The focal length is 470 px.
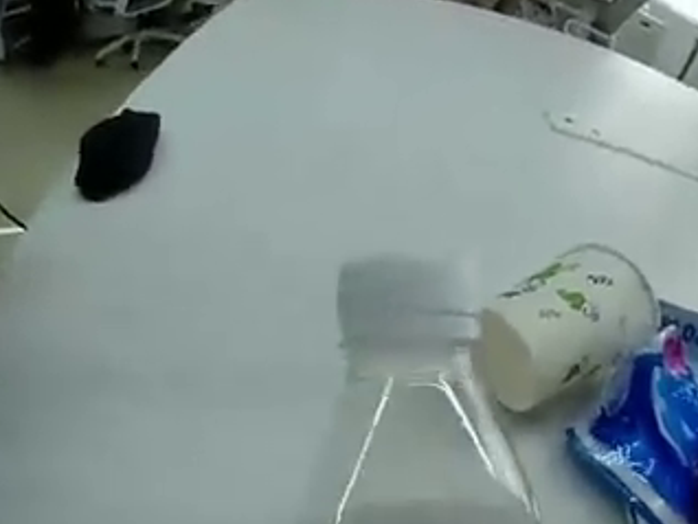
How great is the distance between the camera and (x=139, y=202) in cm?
29.9

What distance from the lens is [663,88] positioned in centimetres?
78.5

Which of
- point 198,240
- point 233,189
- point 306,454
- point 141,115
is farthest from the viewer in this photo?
point 141,115

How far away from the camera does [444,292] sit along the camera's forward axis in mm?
85

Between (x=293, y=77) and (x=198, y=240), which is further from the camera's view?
(x=293, y=77)

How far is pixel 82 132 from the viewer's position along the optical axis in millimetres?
1834

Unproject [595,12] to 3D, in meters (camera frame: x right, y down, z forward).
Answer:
(1.562, -1.838, 2.536)

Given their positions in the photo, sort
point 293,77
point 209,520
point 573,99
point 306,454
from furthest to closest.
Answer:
1. point 573,99
2. point 293,77
3. point 306,454
4. point 209,520

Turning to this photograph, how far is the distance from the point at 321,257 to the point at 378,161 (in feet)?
0.391

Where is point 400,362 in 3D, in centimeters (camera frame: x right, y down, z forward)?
(1.0, 1.9, 8.5)

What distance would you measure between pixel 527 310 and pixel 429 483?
133 mm

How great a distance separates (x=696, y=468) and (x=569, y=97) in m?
0.523

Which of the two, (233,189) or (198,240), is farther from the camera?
(233,189)

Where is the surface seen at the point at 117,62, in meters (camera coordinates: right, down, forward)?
(-1.451, -1.292, 2.427)

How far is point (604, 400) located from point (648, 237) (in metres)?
0.228

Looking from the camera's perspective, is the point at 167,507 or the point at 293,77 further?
the point at 293,77

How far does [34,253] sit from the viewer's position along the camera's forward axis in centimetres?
26.1

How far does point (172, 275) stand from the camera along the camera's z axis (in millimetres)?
255

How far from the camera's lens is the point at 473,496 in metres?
0.072

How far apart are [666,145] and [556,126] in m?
0.208

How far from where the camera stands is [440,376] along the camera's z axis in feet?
0.274

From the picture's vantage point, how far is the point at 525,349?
0.180 meters

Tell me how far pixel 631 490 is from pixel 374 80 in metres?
0.446
